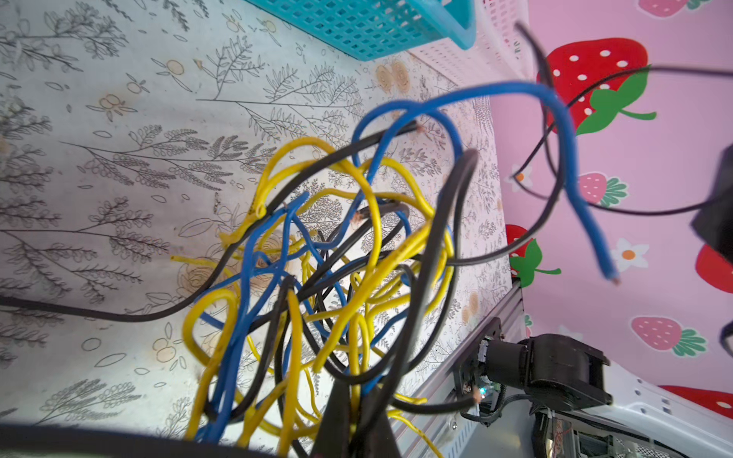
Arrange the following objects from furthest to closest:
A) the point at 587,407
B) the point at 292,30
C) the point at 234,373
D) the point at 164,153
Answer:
the point at 587,407
the point at 292,30
the point at 164,153
the point at 234,373

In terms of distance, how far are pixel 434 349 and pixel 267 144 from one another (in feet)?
1.011

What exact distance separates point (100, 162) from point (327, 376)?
0.201 meters

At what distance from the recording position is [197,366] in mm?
147

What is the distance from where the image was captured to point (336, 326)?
3.32 inches

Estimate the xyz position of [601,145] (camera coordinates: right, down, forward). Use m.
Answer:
(0.476, -0.156, 0.553)

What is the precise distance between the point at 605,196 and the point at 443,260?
653 millimetres

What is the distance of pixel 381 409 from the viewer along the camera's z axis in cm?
6.8

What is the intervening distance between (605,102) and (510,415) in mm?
623

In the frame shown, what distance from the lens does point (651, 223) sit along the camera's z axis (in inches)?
20.40

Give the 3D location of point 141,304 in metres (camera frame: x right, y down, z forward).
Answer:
(-0.121, 0.038, 0.131)

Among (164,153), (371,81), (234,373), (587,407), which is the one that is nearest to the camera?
(234,373)

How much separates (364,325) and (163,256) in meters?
0.126

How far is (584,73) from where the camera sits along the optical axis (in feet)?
1.838

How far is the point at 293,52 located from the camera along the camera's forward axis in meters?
0.221

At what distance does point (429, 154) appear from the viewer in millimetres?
382

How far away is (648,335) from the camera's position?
0.537m

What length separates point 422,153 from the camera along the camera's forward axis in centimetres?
36.6

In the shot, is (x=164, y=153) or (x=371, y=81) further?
(x=371, y=81)

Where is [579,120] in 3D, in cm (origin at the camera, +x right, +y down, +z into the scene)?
(44.6, -21.1, 57.1)

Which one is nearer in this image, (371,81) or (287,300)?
(287,300)

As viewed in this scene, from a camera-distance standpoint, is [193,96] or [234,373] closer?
[234,373]

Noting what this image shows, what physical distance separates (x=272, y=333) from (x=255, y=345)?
96 millimetres
